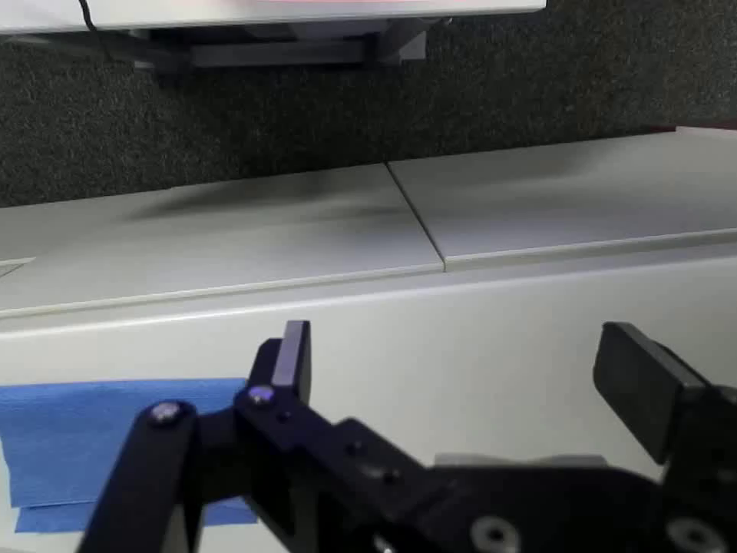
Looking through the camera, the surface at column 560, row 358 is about 15.7 inches away.
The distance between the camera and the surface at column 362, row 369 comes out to 15.8 inches.
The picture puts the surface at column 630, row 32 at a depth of 46.5 inches.
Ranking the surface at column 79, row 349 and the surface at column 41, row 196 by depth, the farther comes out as the surface at column 41, row 196.
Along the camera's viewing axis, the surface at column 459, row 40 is 46.7 inches out.
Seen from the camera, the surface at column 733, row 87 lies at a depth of 48.2 inches.
